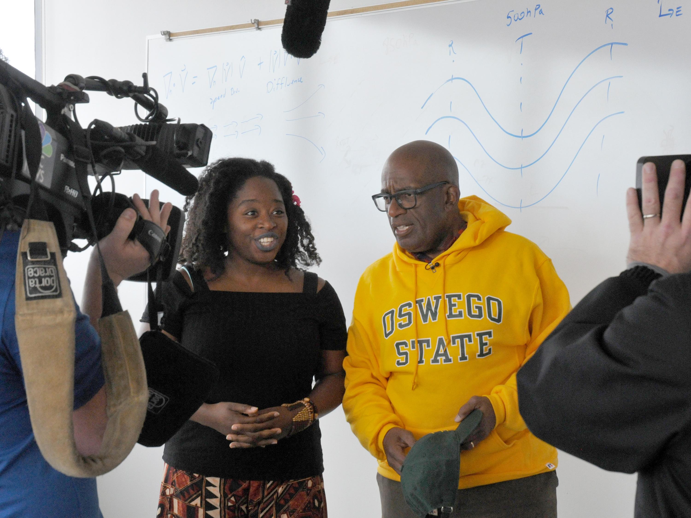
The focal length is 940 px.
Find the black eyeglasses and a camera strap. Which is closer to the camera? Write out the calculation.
Black eyeglasses: at (402, 197), depth ~ 198.0 cm
Camera strap: at (59, 350), depth ~ 121.5 cm
Comparison: 121.5 < 198.0
Closer: camera strap
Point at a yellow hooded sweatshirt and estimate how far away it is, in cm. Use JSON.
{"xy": [452, 343], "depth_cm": 186.1}
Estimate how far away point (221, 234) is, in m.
2.139
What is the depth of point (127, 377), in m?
1.302
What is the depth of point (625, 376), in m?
1.215
